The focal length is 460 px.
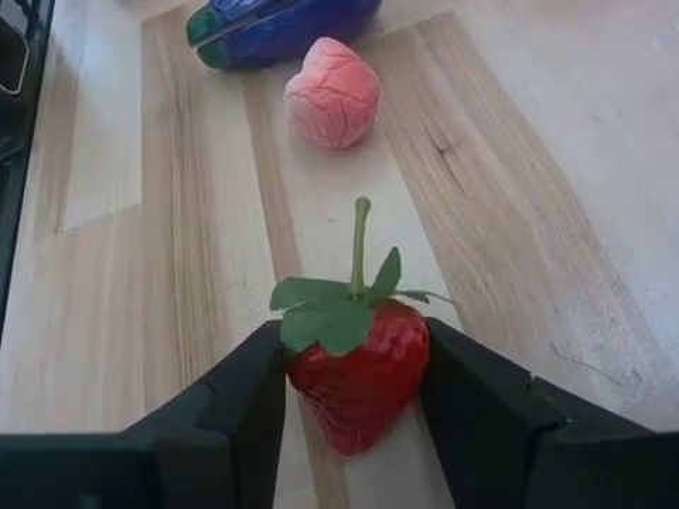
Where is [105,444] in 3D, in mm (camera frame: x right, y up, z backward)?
(-18, -15, -34)

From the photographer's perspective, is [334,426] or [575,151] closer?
[334,426]

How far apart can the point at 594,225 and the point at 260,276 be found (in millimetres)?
89

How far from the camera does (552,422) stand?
6.1cm

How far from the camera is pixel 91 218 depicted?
0.16 meters

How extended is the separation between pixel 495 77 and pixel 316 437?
119 mm

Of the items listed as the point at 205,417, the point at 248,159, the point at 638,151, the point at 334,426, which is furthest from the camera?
the point at 248,159

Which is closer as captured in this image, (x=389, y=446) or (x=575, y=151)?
(x=389, y=446)

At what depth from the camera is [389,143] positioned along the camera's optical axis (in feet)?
0.47

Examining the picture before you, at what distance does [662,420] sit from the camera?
0.10 meters

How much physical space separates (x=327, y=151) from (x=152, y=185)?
6.5 cm

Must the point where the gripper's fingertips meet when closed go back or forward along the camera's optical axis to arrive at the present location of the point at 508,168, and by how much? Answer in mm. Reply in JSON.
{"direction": "forward", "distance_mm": 22}

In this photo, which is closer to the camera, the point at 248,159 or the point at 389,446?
the point at 389,446

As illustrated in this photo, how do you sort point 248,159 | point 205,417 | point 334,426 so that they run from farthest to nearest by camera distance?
point 248,159 → point 334,426 → point 205,417

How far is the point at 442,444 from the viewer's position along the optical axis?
8.9 centimetres

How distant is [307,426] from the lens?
0.364ft

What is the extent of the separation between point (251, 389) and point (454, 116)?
109 mm

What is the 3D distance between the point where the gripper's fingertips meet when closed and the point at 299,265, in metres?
0.03

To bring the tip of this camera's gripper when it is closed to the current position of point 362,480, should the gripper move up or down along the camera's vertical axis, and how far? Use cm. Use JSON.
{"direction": "down", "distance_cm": 3.2}

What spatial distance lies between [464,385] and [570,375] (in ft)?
0.13

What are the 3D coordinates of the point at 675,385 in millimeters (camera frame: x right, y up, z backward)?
(69, -27, -99)

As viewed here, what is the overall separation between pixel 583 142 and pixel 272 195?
0.09m

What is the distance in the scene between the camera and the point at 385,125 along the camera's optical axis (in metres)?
0.15

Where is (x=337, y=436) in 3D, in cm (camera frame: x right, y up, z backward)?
(-0.1, -4.0, -10.1)

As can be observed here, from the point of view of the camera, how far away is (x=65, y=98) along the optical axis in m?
0.20

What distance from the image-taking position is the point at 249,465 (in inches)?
2.61

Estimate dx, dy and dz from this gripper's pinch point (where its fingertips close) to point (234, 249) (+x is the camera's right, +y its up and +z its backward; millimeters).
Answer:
(-35, 21, -30)
